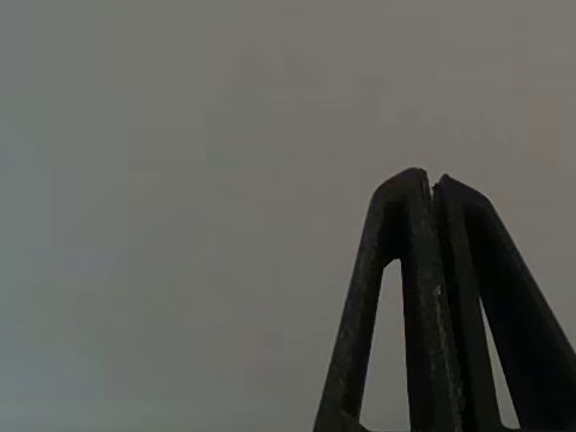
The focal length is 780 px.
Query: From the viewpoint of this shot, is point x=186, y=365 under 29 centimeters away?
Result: Nope.
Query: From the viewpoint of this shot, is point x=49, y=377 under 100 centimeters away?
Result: Yep.
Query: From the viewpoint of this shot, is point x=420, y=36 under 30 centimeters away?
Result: Nope.
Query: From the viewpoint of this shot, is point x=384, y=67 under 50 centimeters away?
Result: Yep.
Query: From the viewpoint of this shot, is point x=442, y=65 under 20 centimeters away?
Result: Nope.
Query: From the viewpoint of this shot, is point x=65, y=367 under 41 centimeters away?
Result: Nope.
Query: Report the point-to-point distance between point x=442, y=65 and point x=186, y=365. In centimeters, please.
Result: 40.2 centimeters.
